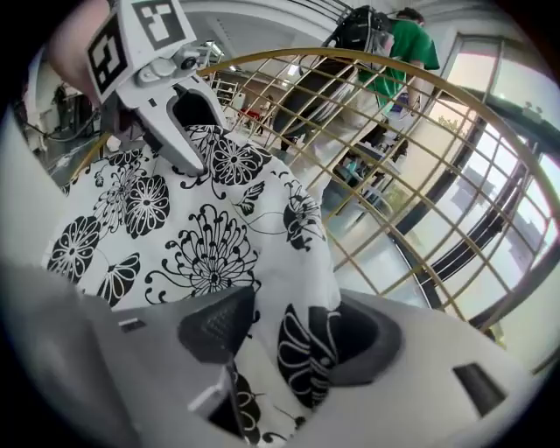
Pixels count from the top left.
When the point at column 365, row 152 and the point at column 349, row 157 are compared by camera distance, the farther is the point at column 349, row 157.
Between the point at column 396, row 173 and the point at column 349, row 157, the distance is 64.0 centimetres.
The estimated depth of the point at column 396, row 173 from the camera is 108.0 centimetres.
